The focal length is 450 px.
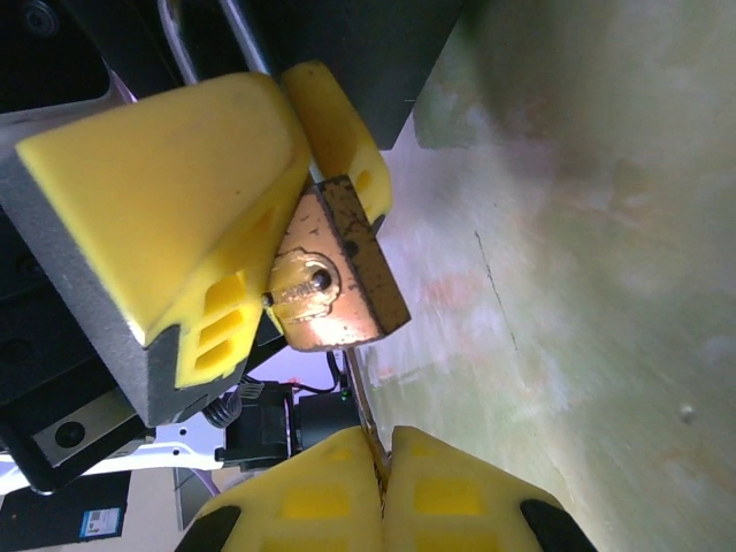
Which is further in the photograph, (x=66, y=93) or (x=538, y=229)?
(x=66, y=93)

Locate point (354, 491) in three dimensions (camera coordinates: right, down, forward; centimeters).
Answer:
(-0.2, 3.2, 6.7)

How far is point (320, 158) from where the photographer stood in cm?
7.2

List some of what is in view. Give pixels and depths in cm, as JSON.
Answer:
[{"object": "key", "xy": [377, 449], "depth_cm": 8.1}]

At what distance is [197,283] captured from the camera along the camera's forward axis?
0.06m

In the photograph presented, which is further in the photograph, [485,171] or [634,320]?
[485,171]

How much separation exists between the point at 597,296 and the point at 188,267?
65mm

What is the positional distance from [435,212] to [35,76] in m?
0.12

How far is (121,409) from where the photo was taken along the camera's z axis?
0.373ft

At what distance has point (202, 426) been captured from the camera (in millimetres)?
420

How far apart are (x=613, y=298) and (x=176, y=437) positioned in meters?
0.43

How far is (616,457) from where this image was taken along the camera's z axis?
0.07 metres

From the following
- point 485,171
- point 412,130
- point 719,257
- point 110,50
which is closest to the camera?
point 719,257

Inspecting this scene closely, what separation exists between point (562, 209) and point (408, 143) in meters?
0.12

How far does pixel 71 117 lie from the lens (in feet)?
0.40

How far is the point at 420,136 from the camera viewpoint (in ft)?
0.56

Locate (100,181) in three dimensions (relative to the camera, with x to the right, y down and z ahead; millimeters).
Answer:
(-37, -13, 61)

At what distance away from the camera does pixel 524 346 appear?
0.10 meters
